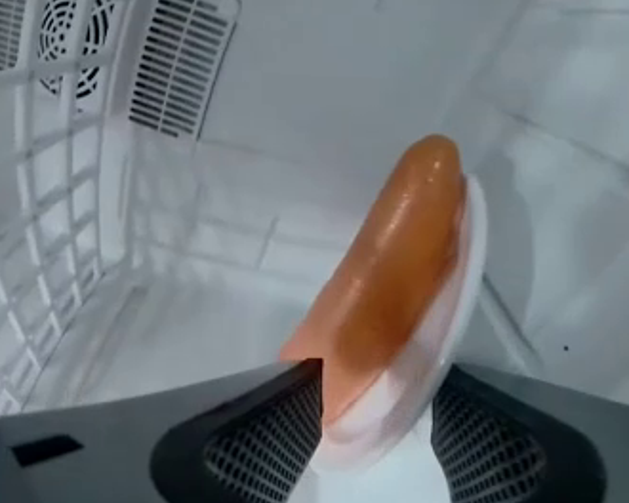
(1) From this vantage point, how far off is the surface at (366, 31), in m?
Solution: 0.130 m
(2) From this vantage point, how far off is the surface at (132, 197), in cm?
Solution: 20.3 cm
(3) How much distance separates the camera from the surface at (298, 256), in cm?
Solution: 22.8 cm
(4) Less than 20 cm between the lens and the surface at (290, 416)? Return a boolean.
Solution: true
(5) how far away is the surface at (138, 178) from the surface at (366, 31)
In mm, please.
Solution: 179 mm
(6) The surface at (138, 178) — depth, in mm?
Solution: 195 mm
